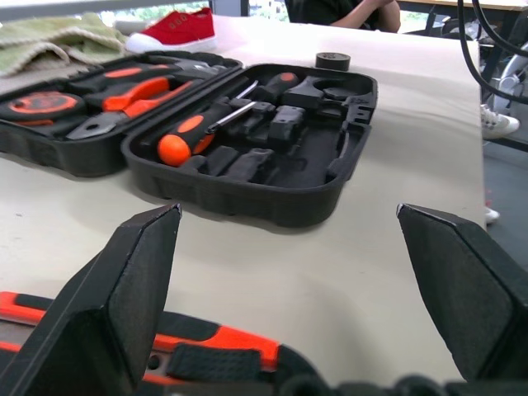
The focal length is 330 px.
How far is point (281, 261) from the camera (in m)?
0.16
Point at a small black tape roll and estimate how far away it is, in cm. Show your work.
Location: (334, 61)
Endpoints: (316, 58), (349, 63)
Size in pixels = sqrt((349 - 316)**2 + (63 - 58)**2) = 33 px
Actual size ~ 4.6 cm
Depth = focal length * actual size / size in pixels = 330 * 4.6 / 33 = 46.0 cm
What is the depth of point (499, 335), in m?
0.06
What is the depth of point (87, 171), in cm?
21.5
